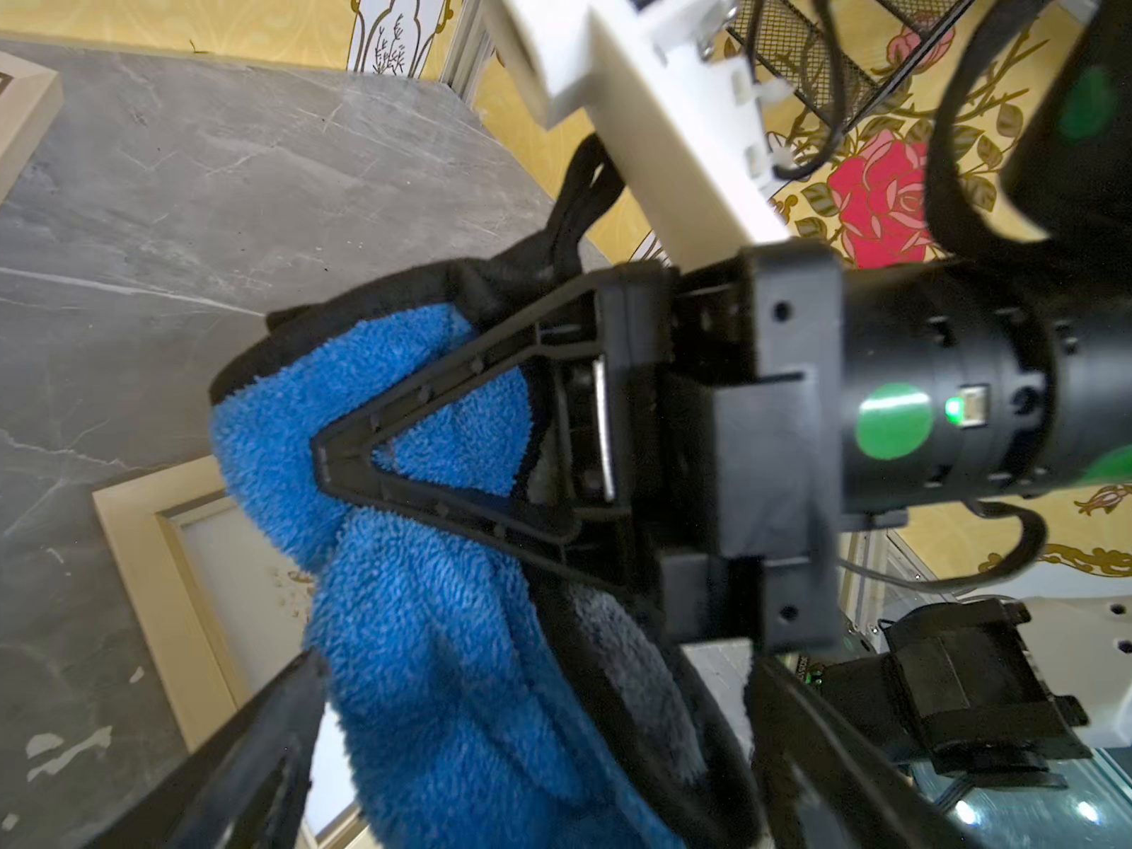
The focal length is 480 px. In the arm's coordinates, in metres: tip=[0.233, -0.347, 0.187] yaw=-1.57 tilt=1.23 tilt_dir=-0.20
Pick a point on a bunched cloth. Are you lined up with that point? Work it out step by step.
Bunched cloth: pixel (433, 625)
Spot straight below the gripper: (509, 689)
Gap right in the image ≈ -0.018 m
Gap up in the image ≈ 0.010 m
Image right, in the arm's axes = (cos(yaw), sin(yaw)) = (cos(-1.57), sin(-1.57)) = (0.001, -1.000)
Image up, in the arm's axes = (-sin(yaw), cos(yaw)) = (1.000, 0.001)
Move = gap right · image right + gap up · image up = -0.018 · (0.001, -1.000) + 0.010 · (1.000, 0.001) = (0.010, 0.018) m
Goal = tip + move = (0.233, -0.347) + (0.010, 0.018) = (0.243, -0.329) m
Distance to move = √(0.010² + 0.018²) = 0.021 m
Lined up (within 0.02 m)? 0.021 ≥ 0.02, so no
